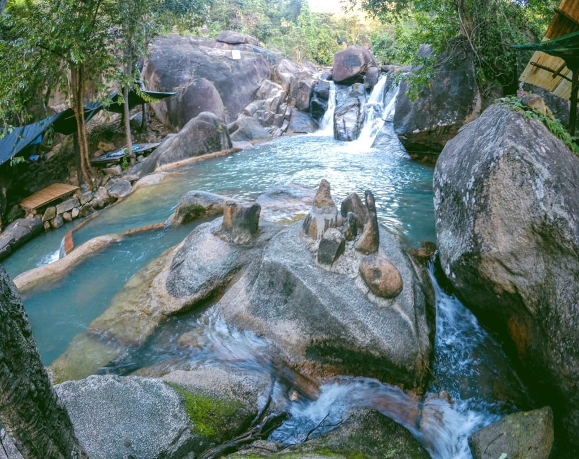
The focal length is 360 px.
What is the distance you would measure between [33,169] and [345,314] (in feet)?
36.4

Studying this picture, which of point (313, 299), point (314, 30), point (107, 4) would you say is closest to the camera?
point (313, 299)

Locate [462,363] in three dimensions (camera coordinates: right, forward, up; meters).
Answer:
(1.71, 3.54, -1.33)

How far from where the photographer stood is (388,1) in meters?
13.4

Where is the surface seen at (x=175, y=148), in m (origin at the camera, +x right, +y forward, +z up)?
(-3.65, 11.40, 2.59)

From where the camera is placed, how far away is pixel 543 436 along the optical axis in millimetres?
2555

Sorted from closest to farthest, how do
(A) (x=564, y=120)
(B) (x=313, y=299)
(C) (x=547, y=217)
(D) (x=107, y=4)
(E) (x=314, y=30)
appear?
(C) (x=547, y=217)
(B) (x=313, y=299)
(A) (x=564, y=120)
(D) (x=107, y=4)
(E) (x=314, y=30)

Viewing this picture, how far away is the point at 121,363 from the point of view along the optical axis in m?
3.66

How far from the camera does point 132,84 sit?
383 inches

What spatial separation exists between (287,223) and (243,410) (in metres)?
3.19

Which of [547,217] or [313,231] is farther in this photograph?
[313,231]

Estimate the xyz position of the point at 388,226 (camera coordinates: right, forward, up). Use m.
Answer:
(1.66, 5.99, 0.06)

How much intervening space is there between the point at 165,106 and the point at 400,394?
628 inches

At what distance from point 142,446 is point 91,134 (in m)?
12.6

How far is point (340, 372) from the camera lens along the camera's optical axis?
11.1 feet

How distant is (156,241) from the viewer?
6191 mm

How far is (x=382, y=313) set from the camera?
341 cm

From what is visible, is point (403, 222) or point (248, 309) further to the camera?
point (403, 222)

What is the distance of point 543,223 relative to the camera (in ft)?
9.41

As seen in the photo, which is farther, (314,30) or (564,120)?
(314,30)

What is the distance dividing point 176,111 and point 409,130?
10.4 m

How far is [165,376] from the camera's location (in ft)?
10.4

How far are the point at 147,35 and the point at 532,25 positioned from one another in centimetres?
1076
